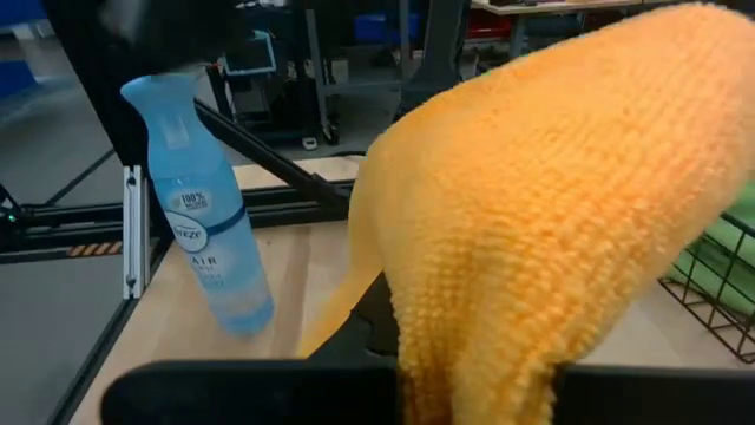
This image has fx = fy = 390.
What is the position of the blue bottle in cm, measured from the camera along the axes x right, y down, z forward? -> (-13.2, -3.3, 26.7)
